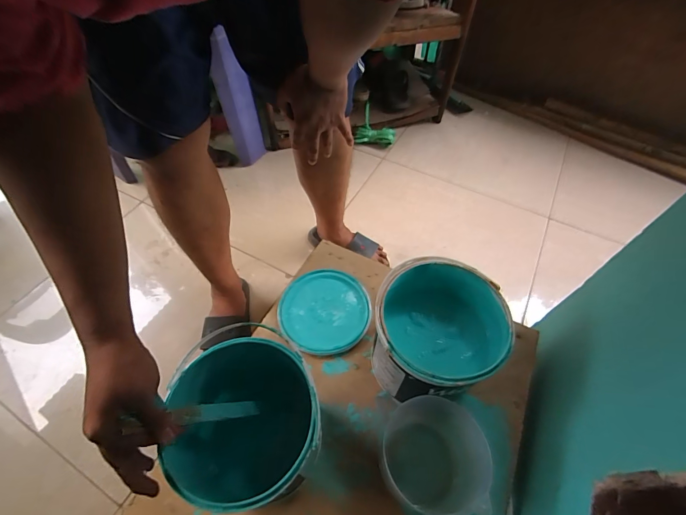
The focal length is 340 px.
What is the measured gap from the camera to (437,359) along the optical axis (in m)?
0.508

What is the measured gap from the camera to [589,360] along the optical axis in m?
0.521

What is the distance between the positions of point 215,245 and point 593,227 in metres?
1.051

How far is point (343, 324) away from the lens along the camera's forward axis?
25.47 inches

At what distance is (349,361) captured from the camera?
0.613m

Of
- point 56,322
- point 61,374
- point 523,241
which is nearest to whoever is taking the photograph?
point 61,374

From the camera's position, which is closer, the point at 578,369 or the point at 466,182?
the point at 578,369

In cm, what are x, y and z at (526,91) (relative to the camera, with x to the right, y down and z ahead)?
(69.5, -62.9, 129.0)

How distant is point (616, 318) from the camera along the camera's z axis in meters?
0.499

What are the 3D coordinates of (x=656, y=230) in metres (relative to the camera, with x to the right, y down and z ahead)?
(0.438, -0.038, 0.475)

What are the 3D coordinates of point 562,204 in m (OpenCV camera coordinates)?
(0.695, -0.169, 1.075)

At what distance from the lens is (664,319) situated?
0.433m

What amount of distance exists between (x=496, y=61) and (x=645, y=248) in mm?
1168

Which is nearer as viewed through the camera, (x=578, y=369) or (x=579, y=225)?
(x=578, y=369)

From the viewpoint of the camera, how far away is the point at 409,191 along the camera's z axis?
1121mm

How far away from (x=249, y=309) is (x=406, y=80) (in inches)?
39.46

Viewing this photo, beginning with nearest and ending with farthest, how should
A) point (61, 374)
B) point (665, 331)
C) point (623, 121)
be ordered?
point (665, 331) < point (61, 374) < point (623, 121)

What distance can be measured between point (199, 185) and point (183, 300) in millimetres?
423

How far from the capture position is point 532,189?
1127mm

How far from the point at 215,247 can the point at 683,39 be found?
4.734 feet

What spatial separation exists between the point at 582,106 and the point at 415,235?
811 mm

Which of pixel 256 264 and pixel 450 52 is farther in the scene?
pixel 450 52

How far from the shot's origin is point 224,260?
74.6cm
